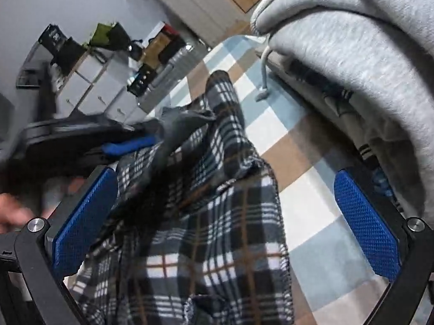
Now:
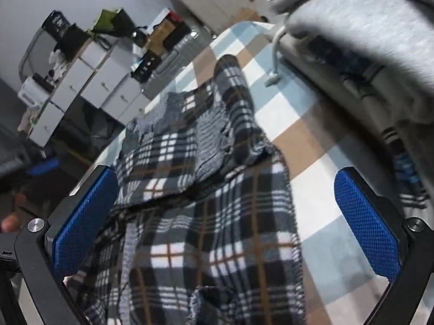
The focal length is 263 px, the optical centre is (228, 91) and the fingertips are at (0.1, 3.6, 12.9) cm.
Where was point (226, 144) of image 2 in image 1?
[217, 158]
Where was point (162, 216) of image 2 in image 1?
[157, 228]
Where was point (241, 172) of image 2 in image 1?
[232, 185]
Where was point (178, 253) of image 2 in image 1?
[172, 263]
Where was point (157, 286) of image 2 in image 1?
[153, 295]
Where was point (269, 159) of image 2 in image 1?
[258, 173]
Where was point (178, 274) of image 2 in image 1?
[172, 283]
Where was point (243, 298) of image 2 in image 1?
[235, 305]
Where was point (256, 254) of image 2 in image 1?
[246, 264]
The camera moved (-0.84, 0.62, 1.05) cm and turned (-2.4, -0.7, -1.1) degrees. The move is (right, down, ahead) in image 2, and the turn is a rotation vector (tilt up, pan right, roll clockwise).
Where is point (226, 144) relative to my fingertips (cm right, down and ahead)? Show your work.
Same point in image 1: (217, 158)
Lens distortion: small
Corrected for the turn = (217, 158) rotated by (2.4, 0.7, 1.1) degrees = (219, 146)
Disparity in x = 219 - 226 = -7 px, too small to triangulate
Estimated depth ≈ 30.4 cm
Right of the camera = (x - centre x) × depth / focal length = (226 - 228) × 30.4 / 263 = -0.2 cm
Down from the camera = (y - centre y) × depth / focal length = (144 - 91) × 30.4 / 263 = 6.1 cm
From the fingertips = (right, down, depth) - fingertips = (-0.2, 6.1, 30.4) - (0.1, 3.6, 12.9) = (-0.3, 2.5, 17.5) cm
Would closing now pinch that exact spot? no
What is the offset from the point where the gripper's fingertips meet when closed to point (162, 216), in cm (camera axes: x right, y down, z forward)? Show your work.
Same point in image 1: (157, 228)
Lens distortion: too large to triangulate
Estimated depth ≈ 29.2 cm
Right of the camera ≈ -8.1 cm
Down from the camera ≈ 15.5 cm
From the fingertips = (right, down, depth) - fingertips = (-8.1, 15.5, 29.2) - (0.1, 3.6, 12.9) = (-8.2, 11.9, 16.3) cm
Would closing now pinch that exact spot? no
